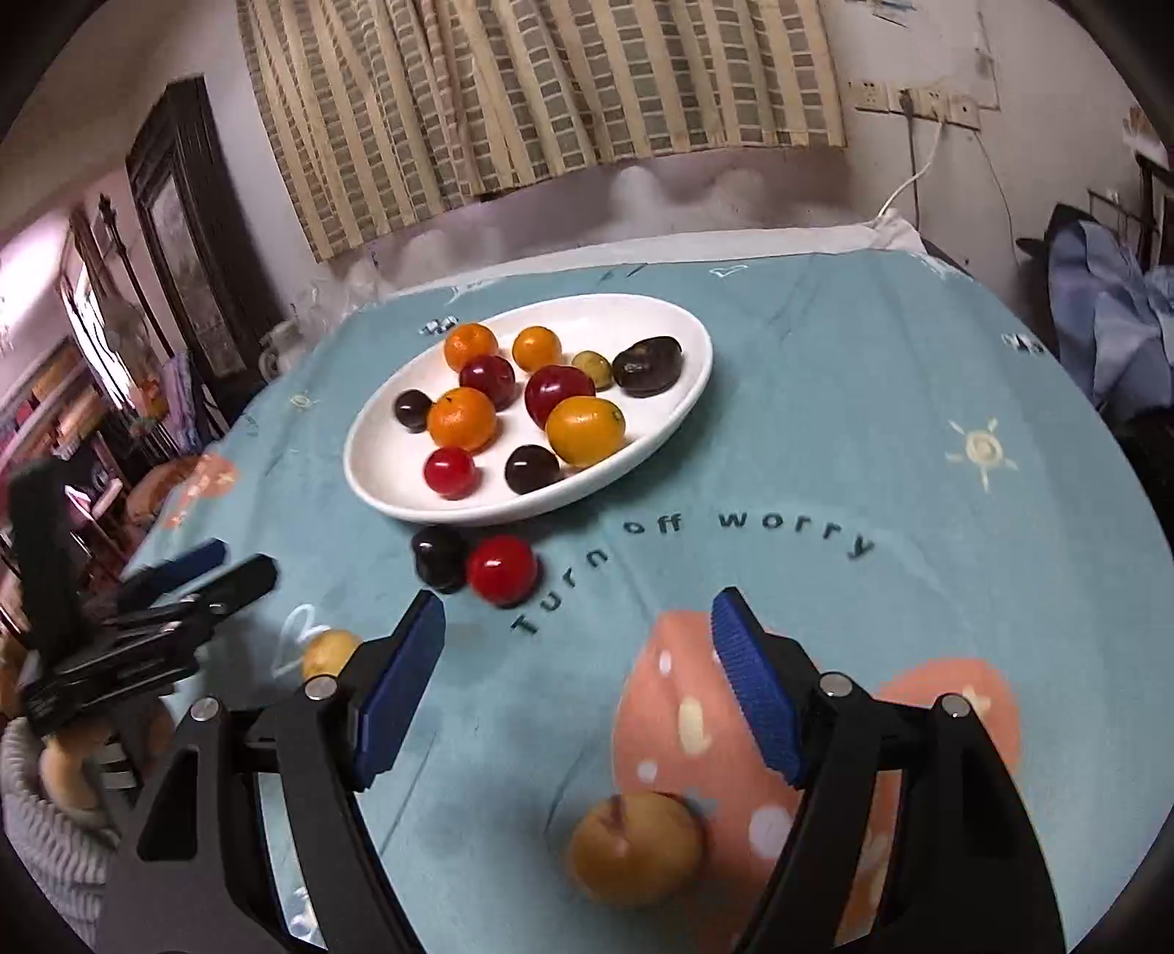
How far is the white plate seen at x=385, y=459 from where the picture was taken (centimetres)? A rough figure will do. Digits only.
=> 30
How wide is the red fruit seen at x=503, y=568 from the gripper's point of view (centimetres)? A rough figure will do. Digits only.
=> 3
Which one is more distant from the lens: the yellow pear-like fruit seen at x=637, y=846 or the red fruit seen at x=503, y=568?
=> red fruit
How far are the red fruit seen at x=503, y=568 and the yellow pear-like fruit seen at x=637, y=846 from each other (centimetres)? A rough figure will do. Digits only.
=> 13
